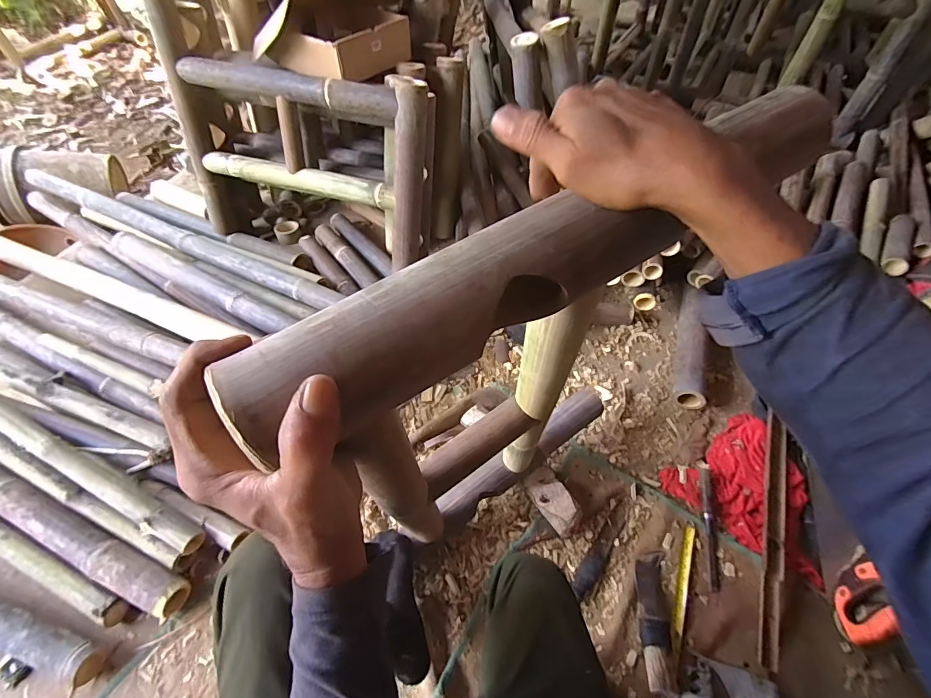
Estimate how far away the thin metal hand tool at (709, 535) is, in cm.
91.3
